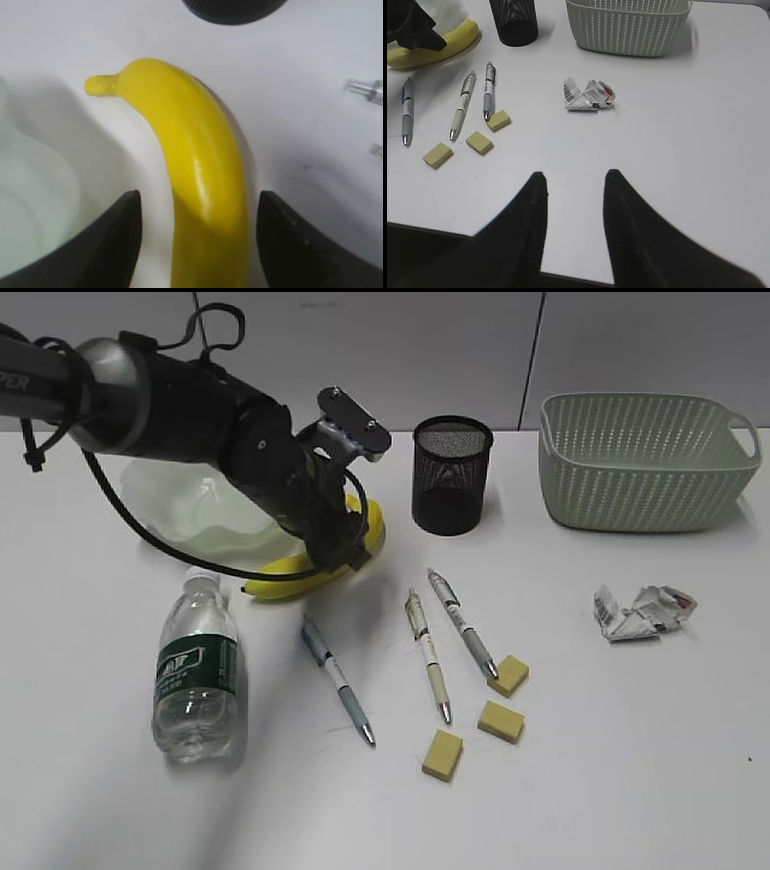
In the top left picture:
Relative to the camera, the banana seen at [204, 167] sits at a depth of 12 cm.
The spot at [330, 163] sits 15 cm from the camera.
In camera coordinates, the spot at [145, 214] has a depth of 17 cm.
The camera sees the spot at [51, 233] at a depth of 17 cm.
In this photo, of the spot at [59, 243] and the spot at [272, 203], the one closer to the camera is the spot at [272, 203].
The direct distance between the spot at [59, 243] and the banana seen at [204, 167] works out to 11 cm.
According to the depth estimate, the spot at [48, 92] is 20 cm from the camera.
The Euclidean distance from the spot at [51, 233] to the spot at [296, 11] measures 19 cm.
